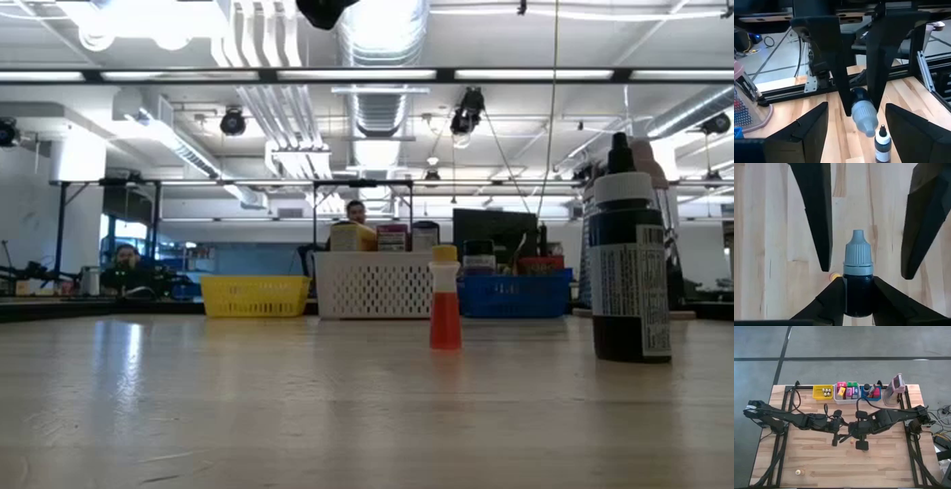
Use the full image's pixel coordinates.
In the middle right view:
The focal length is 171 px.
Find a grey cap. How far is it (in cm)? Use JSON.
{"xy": [857, 255], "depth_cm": 9.3}
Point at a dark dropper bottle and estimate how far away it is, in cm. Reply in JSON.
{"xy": [857, 294], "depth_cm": 9.2}
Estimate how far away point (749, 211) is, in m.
0.357
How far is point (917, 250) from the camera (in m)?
0.090
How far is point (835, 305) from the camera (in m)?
0.071
